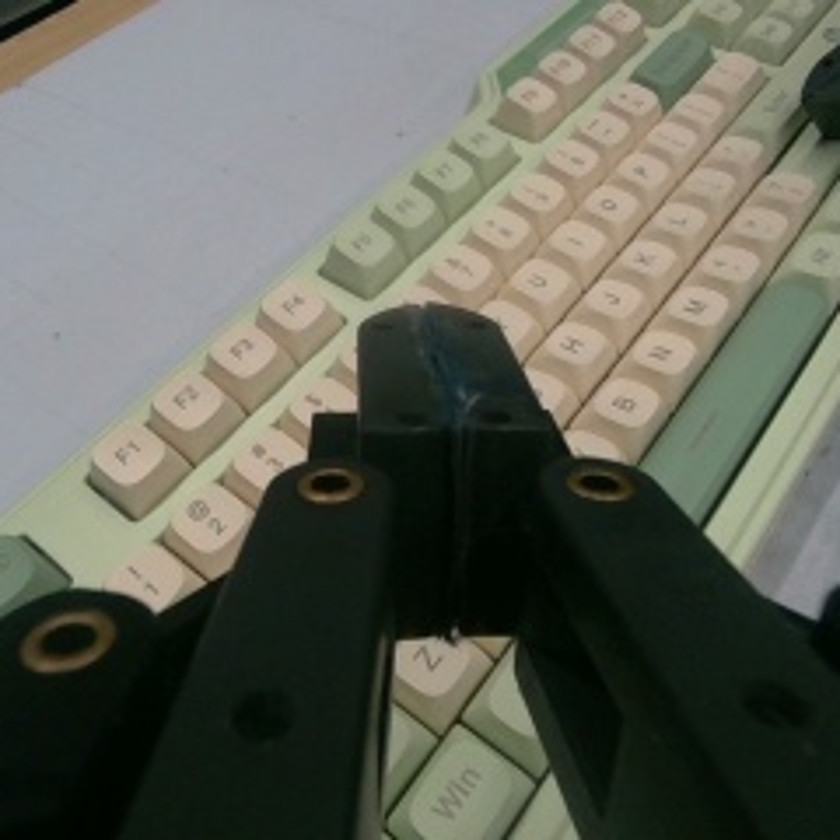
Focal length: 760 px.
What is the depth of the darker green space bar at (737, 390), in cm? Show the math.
Real size ≈ 1.6 cm
Edges: (708, 372), (770, 411)
Apparent size = √((770 − 708)² + (411 − 372)²) = 73 px
Depth = focal length × real size ÷ apparent size = 760 × 1.6 ÷ 73 = 16.7 cm
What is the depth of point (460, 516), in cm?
8.6
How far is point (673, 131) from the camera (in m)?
0.235
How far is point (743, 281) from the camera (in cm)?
19.5
